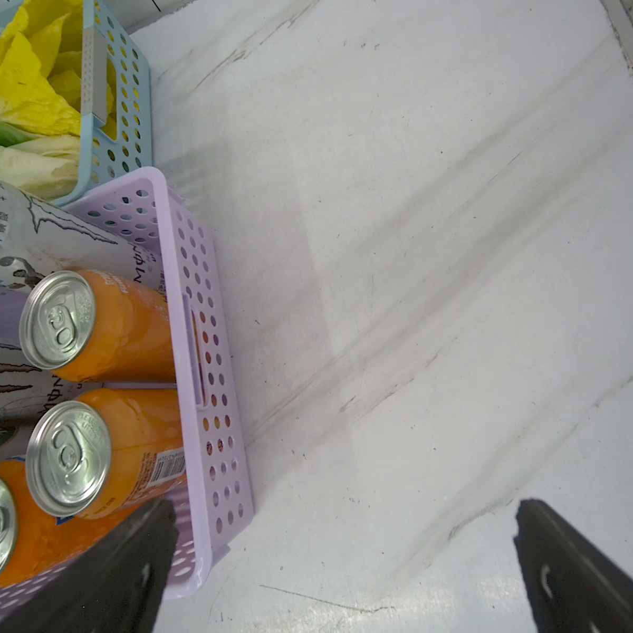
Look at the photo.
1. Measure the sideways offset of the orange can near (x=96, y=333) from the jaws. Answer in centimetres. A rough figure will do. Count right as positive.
-14
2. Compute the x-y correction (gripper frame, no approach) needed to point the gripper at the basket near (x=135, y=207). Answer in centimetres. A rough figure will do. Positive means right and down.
[-17, -4]
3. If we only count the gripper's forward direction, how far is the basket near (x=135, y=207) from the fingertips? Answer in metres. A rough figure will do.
0.22
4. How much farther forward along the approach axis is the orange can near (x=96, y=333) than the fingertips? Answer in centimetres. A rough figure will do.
11
